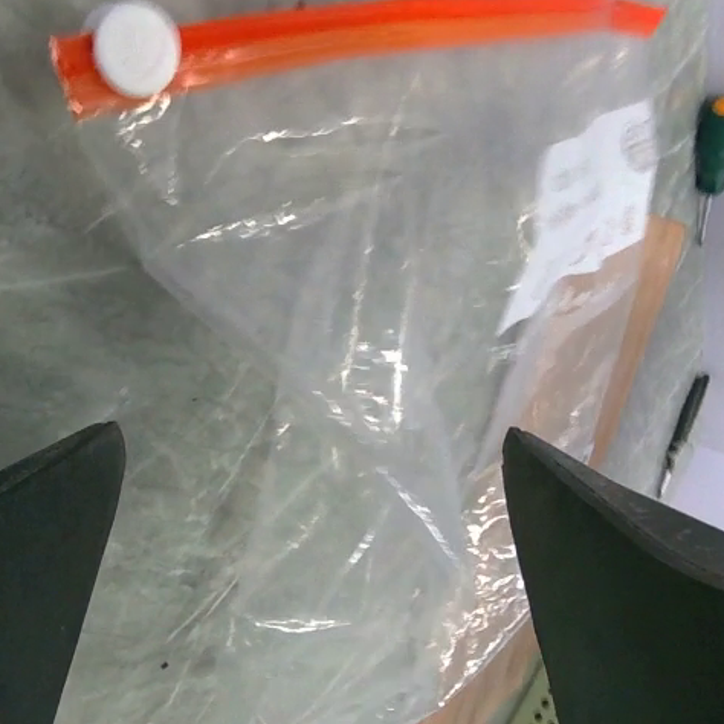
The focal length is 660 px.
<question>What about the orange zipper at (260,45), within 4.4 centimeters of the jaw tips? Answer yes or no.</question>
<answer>No</answer>
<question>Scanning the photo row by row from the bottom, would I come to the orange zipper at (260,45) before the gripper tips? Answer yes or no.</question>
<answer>No</answer>
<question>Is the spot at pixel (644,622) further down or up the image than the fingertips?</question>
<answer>Down</answer>
